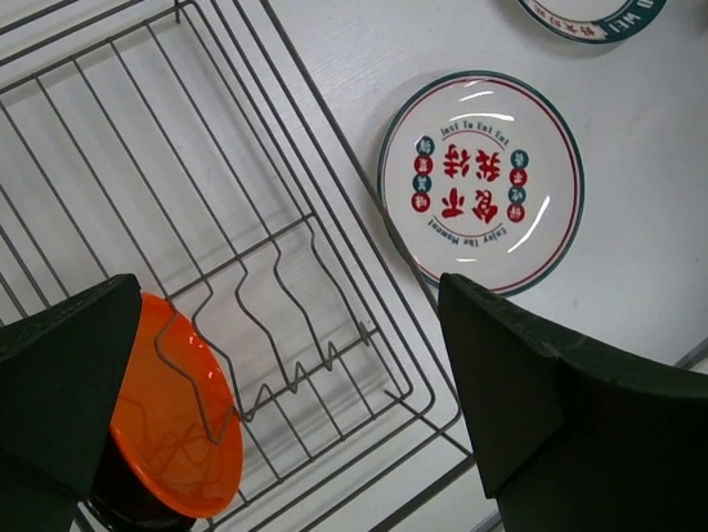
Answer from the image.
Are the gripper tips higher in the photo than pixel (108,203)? No.
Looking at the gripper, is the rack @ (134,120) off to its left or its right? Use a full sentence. For alignment with the rack @ (134,120), the direction of travel is left.
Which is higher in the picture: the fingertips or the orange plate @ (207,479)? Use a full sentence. The fingertips are higher in the picture.
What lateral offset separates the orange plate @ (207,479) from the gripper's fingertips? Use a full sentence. The sideways correction needed to align the end effector with the orange plate @ (207,479) is 5.5 cm to the left.
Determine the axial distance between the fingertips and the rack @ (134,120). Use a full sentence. For the fingertips to be even with the rack @ (134,120), the arm must advance 23.6 cm.
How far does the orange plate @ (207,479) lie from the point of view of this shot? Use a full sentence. The camera is separated from the orange plate @ (207,479) by 31.4 cm.
